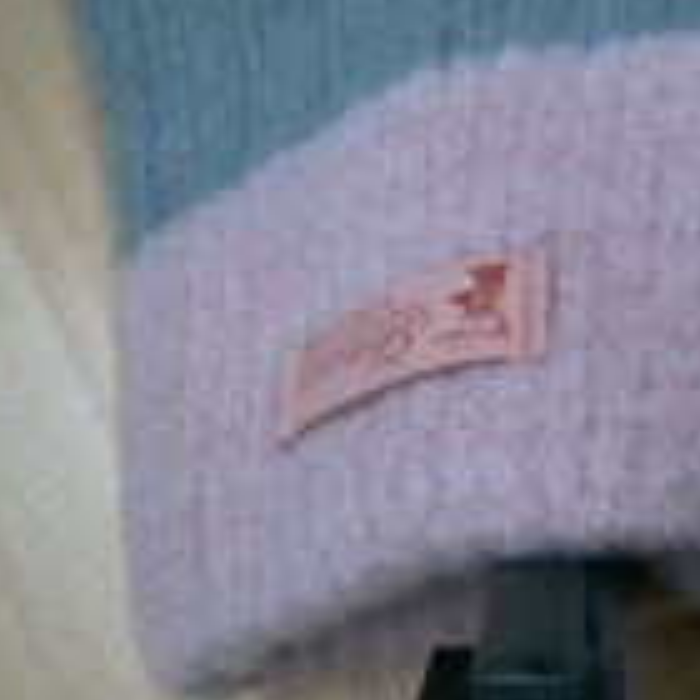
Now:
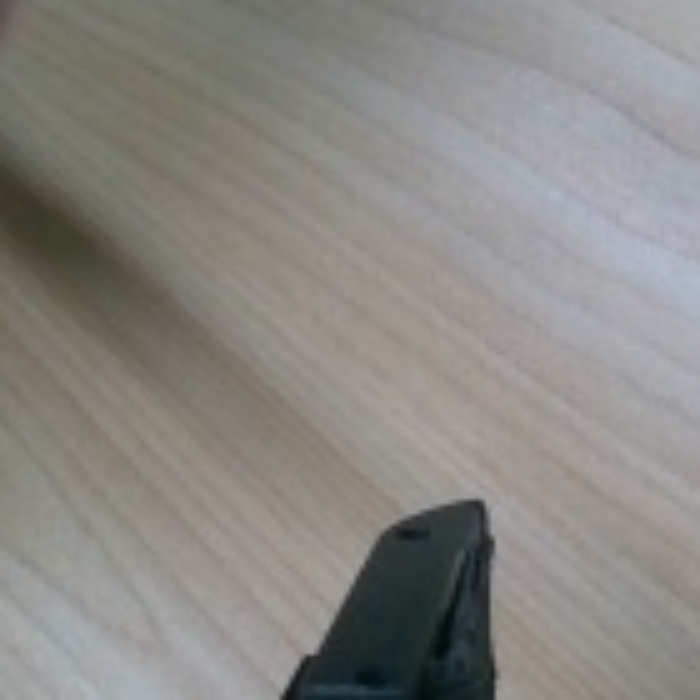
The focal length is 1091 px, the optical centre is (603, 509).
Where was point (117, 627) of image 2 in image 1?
hidden
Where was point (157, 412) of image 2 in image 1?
hidden
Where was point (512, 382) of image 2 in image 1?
out of view
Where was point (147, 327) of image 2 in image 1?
hidden
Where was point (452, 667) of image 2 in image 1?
on the gripper
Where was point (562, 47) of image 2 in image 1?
out of view
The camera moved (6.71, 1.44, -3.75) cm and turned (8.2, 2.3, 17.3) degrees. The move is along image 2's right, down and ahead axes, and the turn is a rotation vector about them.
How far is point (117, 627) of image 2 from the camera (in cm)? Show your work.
Match in image 1: hidden, so can't triangulate
Estimated depth ~ 15.7 cm
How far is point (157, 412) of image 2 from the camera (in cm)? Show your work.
Match in image 1: hidden, so can't triangulate
Estimated depth ~ 16.8 cm
